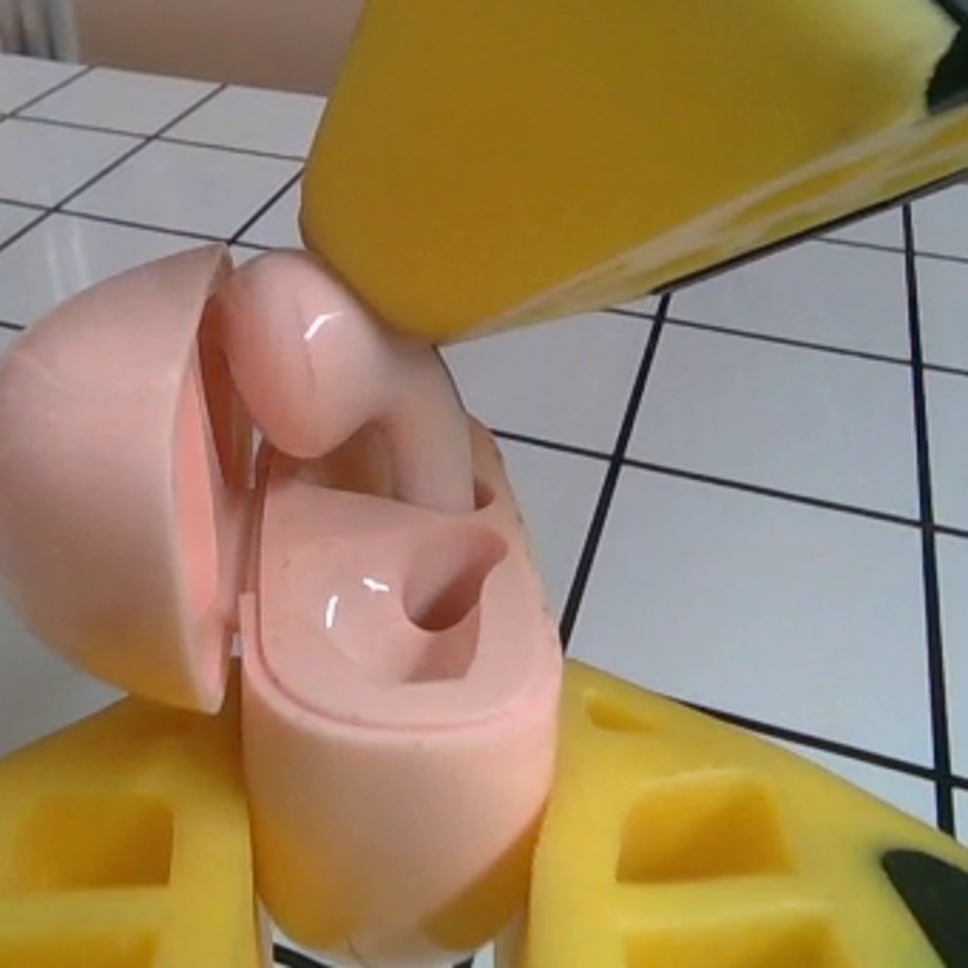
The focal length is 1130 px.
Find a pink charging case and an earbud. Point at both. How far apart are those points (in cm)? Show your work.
Pink charging case: at (149, 543), depth ≈ 6.9 cm
Earbud: at (319, 373), depth ≈ 7.7 cm
Offset in the image plane ≈ 1.4 cm
Depth offset = 7.7 − 6.9 = 0.8 cm
Distance = √(offset in the image plane² + depth offset²) = √(1.4² + 0.8²) = 1.6 cm
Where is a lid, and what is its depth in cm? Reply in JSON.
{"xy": [112, 435], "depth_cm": 7.0}
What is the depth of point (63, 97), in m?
0.699
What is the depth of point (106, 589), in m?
0.071
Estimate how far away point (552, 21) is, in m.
0.063
